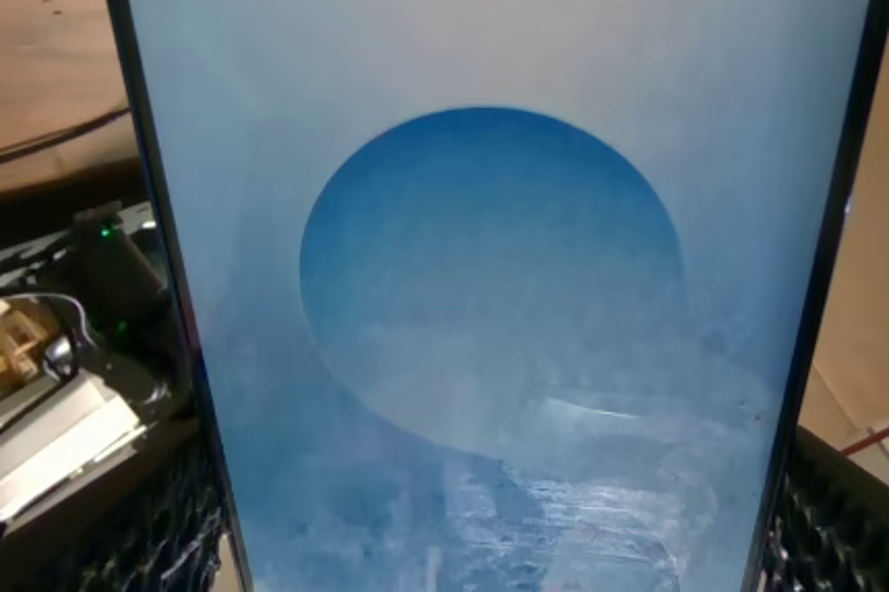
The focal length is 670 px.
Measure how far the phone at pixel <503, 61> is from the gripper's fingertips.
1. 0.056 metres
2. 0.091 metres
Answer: 1
